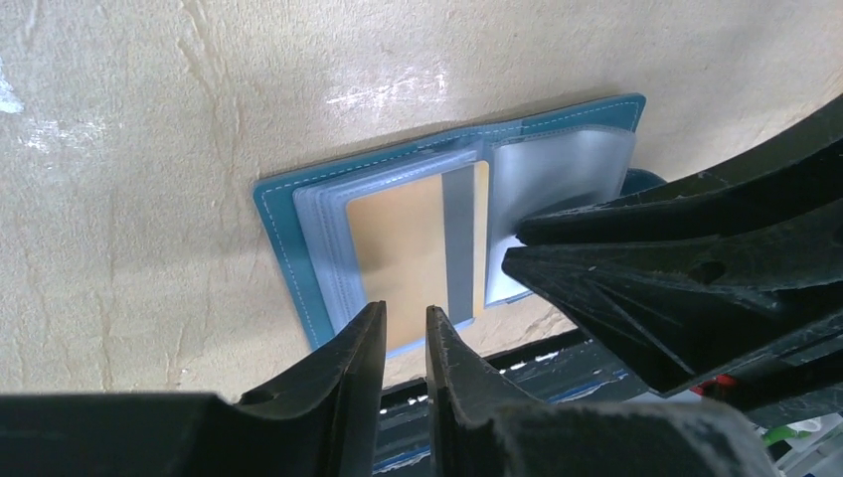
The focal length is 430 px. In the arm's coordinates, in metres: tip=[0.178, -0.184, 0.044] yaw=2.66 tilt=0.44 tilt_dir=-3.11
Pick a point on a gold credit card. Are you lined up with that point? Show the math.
Gold credit card: pixel (408, 253)
Going straight down, the gripper lands at: (383, 269)
Gap right in the picture ≈ 0.011 m
Gap up in the picture ≈ 0.006 m
Picture right, in the arm's axes = (cos(yaw), sin(yaw)) = (cos(2.66), sin(2.66)) = (-0.886, 0.463)
Picture up, in the arm's axes = (-sin(yaw), cos(yaw)) = (-0.463, -0.886)
Move = gap right · picture right + gap up · picture up = 0.011 · (-0.886, 0.463) + 0.006 · (-0.463, -0.886) = (-0.013, 0.000) m
Goal = tip + move = (0.178, -0.184) + (-0.013, 0.000) = (0.165, -0.184) m
Distance to move = √((-0.013)² + 0.000²) = 0.013 m
Lined up (within 0.02 m)? 0.013 < 0.02, so yes
